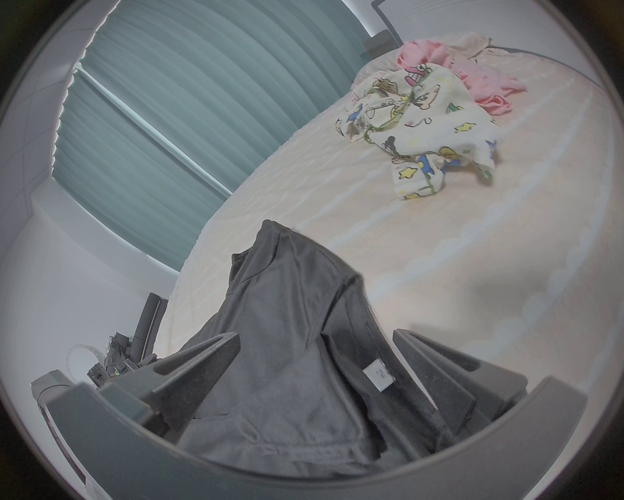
Is the point at (304, 338) out past 0.3 m from the camera?
nope
Estimate the real-world distance between the point at (356, 230) and the point at (304, 338). Use metres.
0.127 m
Estimate how far from the lens the point at (289, 181) is. Use metres.
0.432 m
What depth does the camera see the point at (356, 230) at? Use metres.
0.190 m
